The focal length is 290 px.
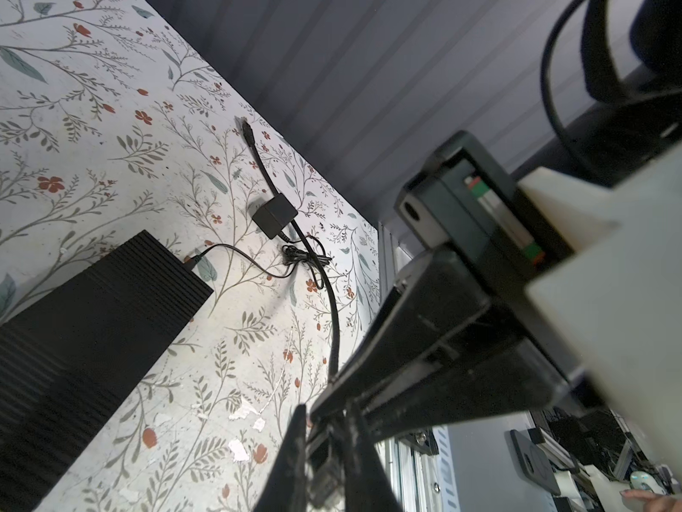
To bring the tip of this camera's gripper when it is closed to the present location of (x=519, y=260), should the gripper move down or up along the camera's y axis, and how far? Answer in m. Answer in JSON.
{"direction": "up", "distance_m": 0.050}

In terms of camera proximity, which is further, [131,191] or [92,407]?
[131,191]

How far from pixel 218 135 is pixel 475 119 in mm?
422

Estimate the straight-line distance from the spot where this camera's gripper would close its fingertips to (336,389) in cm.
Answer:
1.5

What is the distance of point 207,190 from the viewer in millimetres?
306

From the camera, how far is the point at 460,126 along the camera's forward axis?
517 mm

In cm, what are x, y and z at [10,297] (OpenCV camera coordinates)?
(-18.8, 2.2, 15.2)

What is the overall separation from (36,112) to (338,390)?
0.30 m

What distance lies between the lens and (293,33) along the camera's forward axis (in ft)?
1.47

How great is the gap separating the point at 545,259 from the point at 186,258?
0.25m

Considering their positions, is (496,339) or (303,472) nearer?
(303,472)

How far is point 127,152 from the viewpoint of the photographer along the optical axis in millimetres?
254

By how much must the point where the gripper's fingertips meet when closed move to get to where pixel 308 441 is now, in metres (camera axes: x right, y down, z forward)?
(-0.007, 0.017, 0.018)

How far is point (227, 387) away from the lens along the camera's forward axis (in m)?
0.22

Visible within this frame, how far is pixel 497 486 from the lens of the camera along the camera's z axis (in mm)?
448

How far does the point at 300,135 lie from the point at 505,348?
526 millimetres

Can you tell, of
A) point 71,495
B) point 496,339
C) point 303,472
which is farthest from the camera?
point 71,495

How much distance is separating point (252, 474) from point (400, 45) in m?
0.54

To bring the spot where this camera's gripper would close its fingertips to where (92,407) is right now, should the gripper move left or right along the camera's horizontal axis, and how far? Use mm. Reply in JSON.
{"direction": "left", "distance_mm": 119}

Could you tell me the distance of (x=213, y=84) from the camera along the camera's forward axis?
42.1cm

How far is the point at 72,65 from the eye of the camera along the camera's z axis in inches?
10.05

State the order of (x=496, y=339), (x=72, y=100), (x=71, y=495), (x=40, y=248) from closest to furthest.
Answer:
1. (x=496, y=339)
2. (x=71, y=495)
3. (x=40, y=248)
4. (x=72, y=100)

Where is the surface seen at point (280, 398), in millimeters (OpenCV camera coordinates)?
(-54, 117, 250)

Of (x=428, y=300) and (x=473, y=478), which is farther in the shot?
(x=473, y=478)

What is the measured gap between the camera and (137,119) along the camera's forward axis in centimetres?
28.2

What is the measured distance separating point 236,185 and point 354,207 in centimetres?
32.0

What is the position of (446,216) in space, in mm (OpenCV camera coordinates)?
(33, -12, 94)
